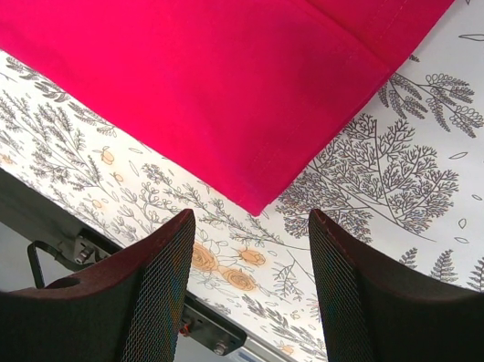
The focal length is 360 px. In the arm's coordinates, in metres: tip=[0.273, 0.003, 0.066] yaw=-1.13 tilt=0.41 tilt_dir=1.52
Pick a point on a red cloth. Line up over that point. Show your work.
Red cloth: pixel (230, 56)
Where the gripper would land: (289, 146)
Gap right in the image: about -0.030 m
Gap up in the image: about 0.044 m
Image right, in the arm's axes = (cos(yaw), sin(yaw)) = (cos(-1.13), sin(-1.13)) = (0.427, -0.904)
Image up, in the arm's axes = (-sin(yaw), cos(yaw)) = (0.904, 0.427)
Move = gap right * image right + gap up * image up = -0.030 * (0.427, -0.904) + 0.044 * (0.904, 0.427) = (0.027, 0.046) m
Goal = tip + move = (0.273, 0.003) + (0.027, 0.046) = (0.300, 0.049) m
Length of the move = sqrt(0.027^2 + 0.046^2) = 0.053 m
Lined up already (within 0.02 m)? 0.053 >= 0.02, so no
